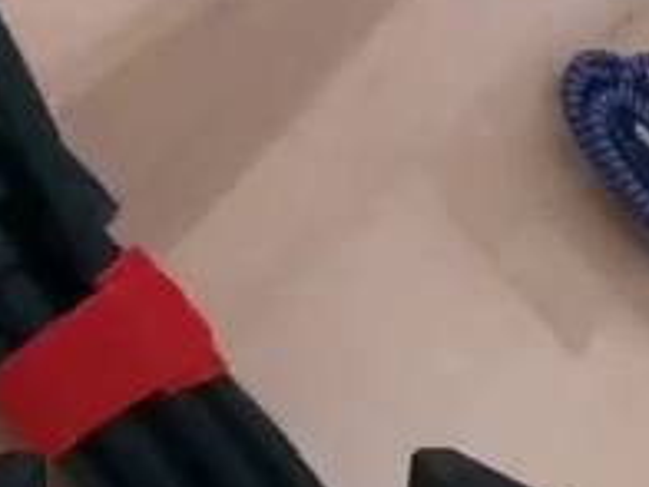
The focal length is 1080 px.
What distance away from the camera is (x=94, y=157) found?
0.167 metres

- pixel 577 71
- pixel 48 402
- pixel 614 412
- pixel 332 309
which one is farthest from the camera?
pixel 577 71

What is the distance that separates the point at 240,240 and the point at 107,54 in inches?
1.49

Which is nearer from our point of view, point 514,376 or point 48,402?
point 48,402

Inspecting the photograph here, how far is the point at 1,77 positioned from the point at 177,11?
0.194 feet

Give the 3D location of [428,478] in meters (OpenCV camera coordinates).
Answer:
(0.009, 0.022, 0.101)

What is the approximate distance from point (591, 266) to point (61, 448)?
0.126 meters

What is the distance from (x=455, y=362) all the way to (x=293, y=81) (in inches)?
2.27

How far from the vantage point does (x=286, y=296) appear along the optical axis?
0.583 ft

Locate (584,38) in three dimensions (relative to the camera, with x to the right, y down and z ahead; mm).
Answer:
(55, -44, 249)

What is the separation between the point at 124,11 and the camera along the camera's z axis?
0.182 metres

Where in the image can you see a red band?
[100, 352]

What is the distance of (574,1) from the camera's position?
25.2 centimetres

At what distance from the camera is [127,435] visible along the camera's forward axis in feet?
0.428

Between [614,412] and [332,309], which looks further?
[614,412]

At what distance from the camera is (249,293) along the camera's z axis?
0.174 metres

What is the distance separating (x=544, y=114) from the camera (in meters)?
0.232

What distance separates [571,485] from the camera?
0.643 ft
